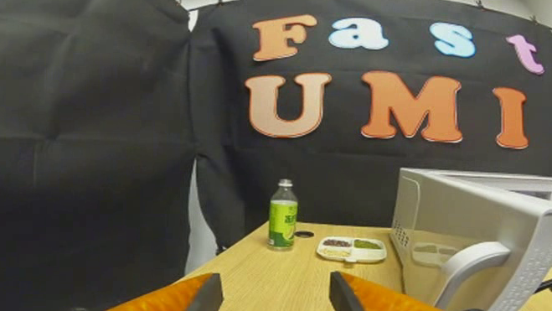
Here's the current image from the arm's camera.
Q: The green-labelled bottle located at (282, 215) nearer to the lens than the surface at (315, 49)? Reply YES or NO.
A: YES
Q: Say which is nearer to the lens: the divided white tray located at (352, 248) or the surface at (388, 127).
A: The divided white tray located at (352, 248)
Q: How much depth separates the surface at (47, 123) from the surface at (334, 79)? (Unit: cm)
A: 46.5cm
